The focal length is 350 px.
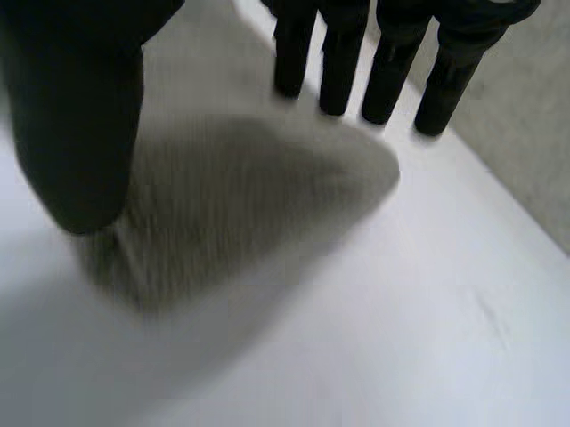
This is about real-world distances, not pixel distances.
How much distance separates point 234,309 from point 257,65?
22.9 centimetres

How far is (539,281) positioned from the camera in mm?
396

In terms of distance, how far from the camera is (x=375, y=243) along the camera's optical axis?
0.813 ft

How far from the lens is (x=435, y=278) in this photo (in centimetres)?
26.6

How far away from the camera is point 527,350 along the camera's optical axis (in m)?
0.283

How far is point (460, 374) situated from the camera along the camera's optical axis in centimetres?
21.5

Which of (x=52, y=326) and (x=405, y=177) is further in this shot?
(x=405, y=177)

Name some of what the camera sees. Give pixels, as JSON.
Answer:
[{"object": "towel", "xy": [240, 196]}]

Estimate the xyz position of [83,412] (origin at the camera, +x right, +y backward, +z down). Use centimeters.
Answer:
(-6.0, -10.5, 6.1)

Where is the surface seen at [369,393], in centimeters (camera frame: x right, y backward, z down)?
(4.2, -16.8, 8.8)

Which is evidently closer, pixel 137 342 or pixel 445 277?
pixel 137 342

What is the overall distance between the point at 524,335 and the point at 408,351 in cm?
16.2

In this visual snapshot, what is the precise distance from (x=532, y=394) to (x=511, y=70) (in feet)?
1.640

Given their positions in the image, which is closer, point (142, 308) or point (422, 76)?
point (142, 308)

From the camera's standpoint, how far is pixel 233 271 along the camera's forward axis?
0.165 meters

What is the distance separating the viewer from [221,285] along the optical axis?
157mm

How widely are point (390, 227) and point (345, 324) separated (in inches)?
4.38

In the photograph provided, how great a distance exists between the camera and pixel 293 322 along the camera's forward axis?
0.168m
